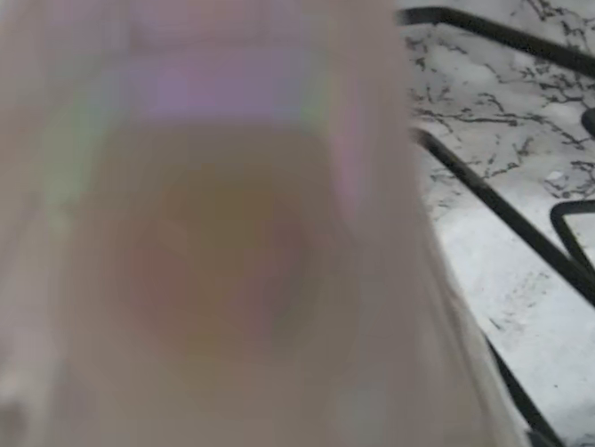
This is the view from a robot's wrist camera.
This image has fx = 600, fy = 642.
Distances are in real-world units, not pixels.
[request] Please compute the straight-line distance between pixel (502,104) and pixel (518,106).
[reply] 0.5 centimeters
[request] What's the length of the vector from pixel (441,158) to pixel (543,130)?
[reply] 2.9 centimeters
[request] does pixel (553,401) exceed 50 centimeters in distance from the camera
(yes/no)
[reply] no
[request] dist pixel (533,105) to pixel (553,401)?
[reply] 11.8 centimeters
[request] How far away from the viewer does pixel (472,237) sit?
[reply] 19.1 centimeters
